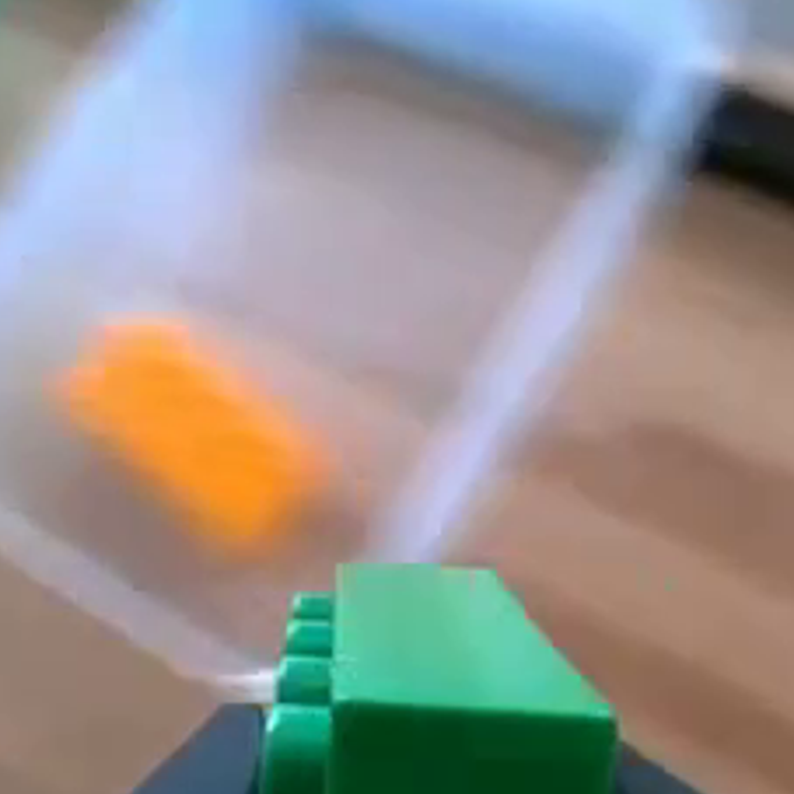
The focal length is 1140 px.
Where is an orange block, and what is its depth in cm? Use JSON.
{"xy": [162, 403], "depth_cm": 28.9}
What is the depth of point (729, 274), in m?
0.30
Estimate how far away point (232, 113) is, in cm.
32.6
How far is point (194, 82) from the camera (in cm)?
30.3
